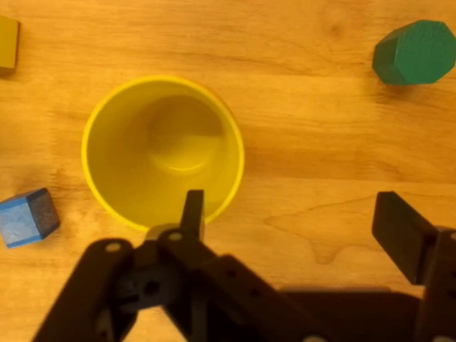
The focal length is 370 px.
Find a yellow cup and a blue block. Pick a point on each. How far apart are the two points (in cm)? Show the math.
Yellow cup: at (162, 144), depth ≈ 27.7 cm
Blue block: at (25, 215), depth ≈ 26.3 cm
Offset in the image plane ≈ 10.9 cm
Depth offset = 27.7 − 26.3 = 1.4 cm
Total distance = √(offset in the image plane² + depth offset²) = √(10.9² + 1.4²) = 11.0 cm
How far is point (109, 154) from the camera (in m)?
0.203
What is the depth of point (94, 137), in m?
0.184
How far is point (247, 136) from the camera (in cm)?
27.7
